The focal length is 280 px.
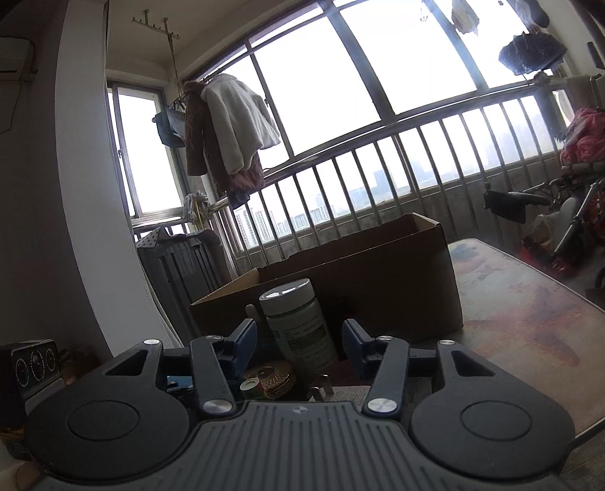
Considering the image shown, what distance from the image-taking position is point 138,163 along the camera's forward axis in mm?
1892

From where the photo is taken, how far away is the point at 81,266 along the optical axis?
0.767m

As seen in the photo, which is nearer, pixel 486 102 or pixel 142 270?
pixel 142 270

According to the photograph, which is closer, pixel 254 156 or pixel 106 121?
pixel 106 121

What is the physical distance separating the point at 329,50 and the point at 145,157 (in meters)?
1.721

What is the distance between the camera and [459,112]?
147.5 centimetres

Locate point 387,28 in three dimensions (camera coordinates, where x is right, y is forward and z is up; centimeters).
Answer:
(67.1, 157.3, 175.8)

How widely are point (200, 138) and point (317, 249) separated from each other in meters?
1.270

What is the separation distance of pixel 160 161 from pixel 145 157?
16.4 centimetres

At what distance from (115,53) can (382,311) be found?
110.47 inches

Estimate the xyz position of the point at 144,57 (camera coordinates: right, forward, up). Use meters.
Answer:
(-1.460, 1.845, 1.868)

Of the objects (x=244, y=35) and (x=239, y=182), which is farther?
(x=244, y=35)

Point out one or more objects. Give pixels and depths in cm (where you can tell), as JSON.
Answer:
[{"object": "white bottle", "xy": [299, 323], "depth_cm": 25.3}, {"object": "dropper", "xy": [250, 311]}, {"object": "charger", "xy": [321, 391]}]

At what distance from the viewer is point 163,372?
0.236ft

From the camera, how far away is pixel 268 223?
2132mm

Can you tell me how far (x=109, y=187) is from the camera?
95.1cm

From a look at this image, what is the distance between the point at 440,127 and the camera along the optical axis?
62.61 inches

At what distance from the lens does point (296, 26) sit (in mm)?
1770
